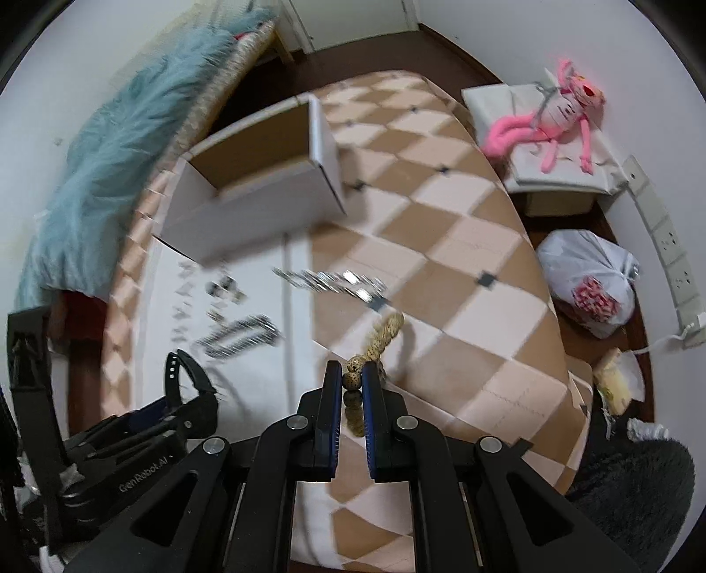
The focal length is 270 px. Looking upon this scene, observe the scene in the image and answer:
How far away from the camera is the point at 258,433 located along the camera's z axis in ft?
0.629

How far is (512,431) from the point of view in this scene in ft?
0.443

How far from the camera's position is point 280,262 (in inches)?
9.43

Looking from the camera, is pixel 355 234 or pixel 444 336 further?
pixel 355 234

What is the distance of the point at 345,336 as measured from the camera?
0.200 metres

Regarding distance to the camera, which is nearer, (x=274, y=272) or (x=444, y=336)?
(x=444, y=336)

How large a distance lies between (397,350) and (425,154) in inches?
7.64

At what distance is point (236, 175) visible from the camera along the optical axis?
0.983 feet

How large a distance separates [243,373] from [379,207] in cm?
18.6

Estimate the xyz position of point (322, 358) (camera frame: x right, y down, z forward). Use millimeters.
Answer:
(-21, 44, 199)

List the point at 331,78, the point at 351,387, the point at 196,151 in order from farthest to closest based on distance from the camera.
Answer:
1. the point at 331,78
2. the point at 196,151
3. the point at 351,387

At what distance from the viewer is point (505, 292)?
172 millimetres

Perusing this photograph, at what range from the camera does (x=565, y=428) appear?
0.124 meters

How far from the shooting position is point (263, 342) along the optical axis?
8.56 inches

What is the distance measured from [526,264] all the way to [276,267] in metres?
0.209

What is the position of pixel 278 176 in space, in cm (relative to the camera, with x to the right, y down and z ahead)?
(-5.3, -9.1, 18.0)

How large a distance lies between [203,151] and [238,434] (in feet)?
1.008

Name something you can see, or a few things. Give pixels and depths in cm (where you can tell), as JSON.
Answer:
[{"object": "open white box", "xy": [260, 185], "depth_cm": 18.6}, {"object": "checked tablecloth", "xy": [463, 264], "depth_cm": 19.1}, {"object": "thinner silver chain", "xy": [335, 282]}]
